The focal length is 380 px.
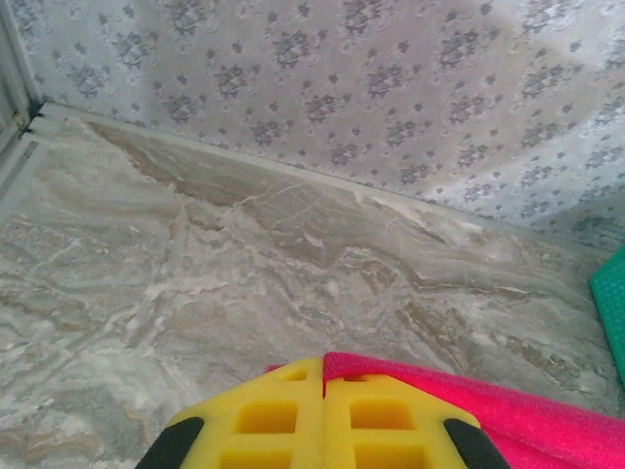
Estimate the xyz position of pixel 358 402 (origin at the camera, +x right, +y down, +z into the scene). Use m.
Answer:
(0.008, 0.031, 0.070)

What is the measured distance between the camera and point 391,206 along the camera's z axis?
1.913 feet

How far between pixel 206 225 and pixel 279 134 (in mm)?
167

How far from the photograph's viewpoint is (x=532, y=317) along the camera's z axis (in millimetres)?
559

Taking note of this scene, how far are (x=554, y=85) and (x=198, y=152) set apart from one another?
1.485ft

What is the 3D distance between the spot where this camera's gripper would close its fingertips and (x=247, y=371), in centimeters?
32.5

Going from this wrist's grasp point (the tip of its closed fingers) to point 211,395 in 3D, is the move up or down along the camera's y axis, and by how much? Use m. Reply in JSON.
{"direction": "down", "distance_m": 0.120}

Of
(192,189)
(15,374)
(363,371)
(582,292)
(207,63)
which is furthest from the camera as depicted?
(582,292)

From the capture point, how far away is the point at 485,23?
39.7cm

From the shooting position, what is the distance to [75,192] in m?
0.432

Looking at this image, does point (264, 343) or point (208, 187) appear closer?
point (264, 343)

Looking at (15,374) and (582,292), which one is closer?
(15,374)

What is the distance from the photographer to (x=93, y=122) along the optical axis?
1.606 feet

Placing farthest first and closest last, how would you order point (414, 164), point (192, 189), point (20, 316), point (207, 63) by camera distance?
point (414, 164) → point (192, 189) → point (207, 63) → point (20, 316)

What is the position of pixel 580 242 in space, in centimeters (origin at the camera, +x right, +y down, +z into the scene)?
(48.4, 1.4, 69.7)

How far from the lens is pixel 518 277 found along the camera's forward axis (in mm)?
594

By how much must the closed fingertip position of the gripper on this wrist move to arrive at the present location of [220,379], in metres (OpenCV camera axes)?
(-0.098, 0.108, 0.286)

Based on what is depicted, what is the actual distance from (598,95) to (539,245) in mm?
270

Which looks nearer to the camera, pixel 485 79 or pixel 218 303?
pixel 218 303

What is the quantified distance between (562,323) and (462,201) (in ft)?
0.776

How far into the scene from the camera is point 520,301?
0.568 metres

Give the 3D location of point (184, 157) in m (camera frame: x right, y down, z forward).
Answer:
(-0.176, -0.102, 0.506)

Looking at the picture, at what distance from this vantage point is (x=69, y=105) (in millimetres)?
504

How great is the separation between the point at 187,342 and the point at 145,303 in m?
0.059

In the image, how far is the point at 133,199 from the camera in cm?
45.0

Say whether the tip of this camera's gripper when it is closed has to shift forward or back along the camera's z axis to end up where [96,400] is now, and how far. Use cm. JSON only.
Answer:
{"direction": "forward", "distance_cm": 24.4}

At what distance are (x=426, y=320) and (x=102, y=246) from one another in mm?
395
